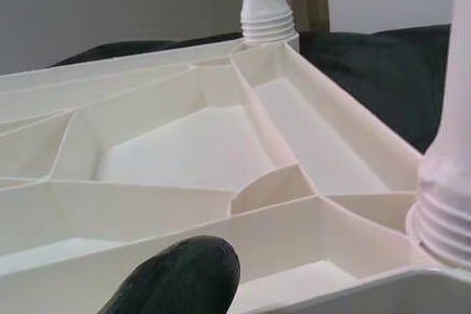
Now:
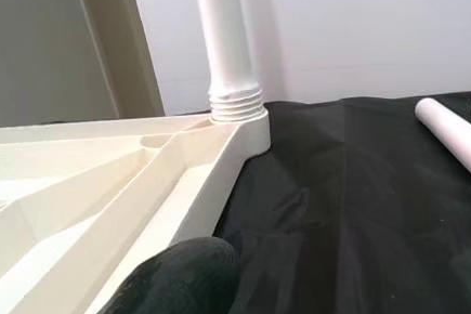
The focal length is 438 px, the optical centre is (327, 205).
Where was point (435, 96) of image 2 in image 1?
out of view
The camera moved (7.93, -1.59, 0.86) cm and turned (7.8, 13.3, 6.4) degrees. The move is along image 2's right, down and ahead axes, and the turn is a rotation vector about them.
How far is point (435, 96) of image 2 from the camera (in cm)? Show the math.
Match in image 1: out of view, so can't triangulate
Estimated depth ≈ 56.4 cm
